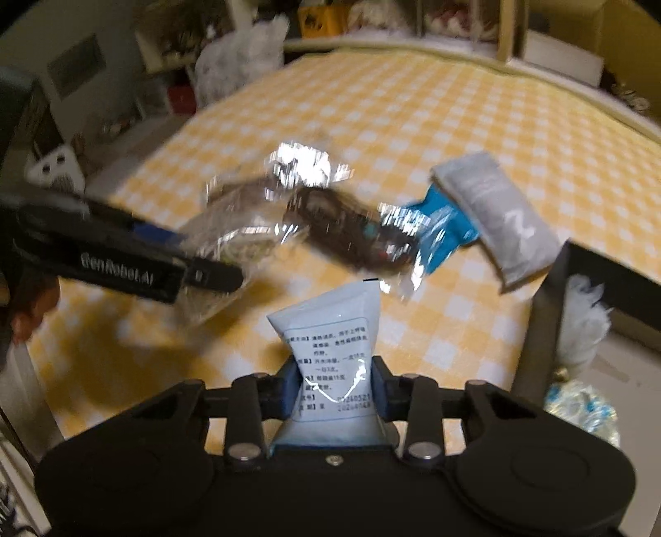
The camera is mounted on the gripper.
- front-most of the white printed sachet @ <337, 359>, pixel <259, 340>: white printed sachet @ <337, 359>
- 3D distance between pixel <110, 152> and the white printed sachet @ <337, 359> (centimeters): 160.6
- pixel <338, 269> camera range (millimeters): 246
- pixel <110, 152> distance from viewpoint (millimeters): 1077
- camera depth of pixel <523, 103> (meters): 0.340
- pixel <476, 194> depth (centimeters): 24.5
